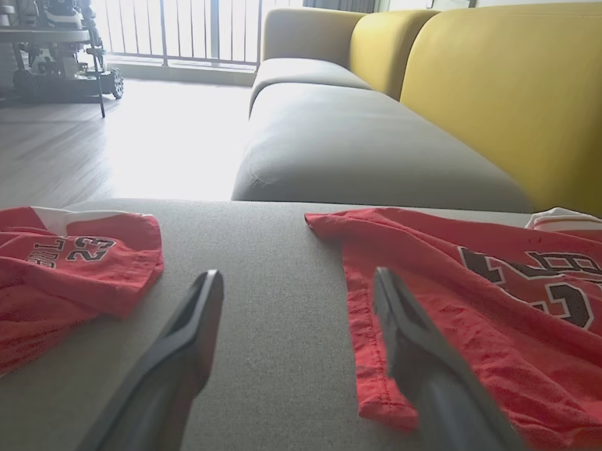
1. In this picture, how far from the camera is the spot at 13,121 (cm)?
Maybe 198.9 centimetres.
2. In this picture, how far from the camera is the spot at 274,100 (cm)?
Maybe 119.7 centimetres.
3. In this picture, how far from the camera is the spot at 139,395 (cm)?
Maybe 6.9 centimetres.
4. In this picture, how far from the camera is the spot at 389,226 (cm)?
Maybe 37.6 centimetres.
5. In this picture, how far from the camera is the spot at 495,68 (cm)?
Maybe 92.2 centimetres.
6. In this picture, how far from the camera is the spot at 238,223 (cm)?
Maybe 43.4 centimetres.
